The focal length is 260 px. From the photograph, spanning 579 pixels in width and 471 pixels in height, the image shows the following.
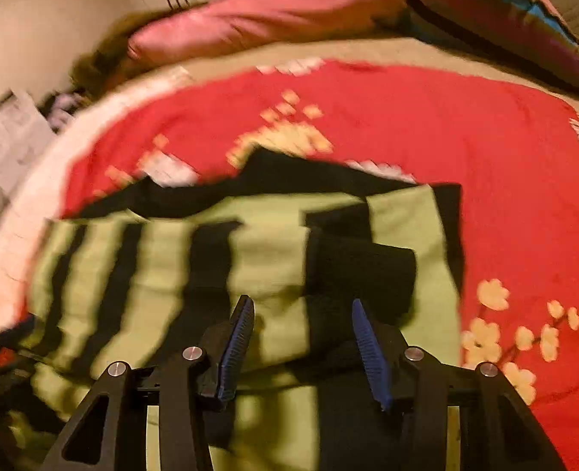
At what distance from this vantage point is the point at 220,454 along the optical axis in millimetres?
98

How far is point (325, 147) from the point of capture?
8.82 inches

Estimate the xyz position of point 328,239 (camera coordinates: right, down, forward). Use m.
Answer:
(0.019, 0.002, 0.124)

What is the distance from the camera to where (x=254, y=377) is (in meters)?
0.117

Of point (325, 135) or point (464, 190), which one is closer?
point (464, 190)

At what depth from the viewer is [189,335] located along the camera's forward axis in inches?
5.05

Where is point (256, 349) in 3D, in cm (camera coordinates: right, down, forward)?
(-1.6, 5.3, 11.4)

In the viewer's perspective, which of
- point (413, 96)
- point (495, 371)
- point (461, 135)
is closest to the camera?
point (495, 371)

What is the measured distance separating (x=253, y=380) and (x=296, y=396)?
0.076 feet

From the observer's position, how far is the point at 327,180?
0.188 meters

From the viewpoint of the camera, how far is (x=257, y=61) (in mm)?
460

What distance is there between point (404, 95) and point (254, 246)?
257mm

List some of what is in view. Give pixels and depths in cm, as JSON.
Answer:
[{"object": "black ribbed cuff", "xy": [360, 273], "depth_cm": 11.8}]

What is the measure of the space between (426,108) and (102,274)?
35.4 centimetres

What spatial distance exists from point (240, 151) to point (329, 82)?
0.154 meters

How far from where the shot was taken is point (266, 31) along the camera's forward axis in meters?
0.497

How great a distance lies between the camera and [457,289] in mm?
128

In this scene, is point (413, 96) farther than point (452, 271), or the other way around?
point (413, 96)
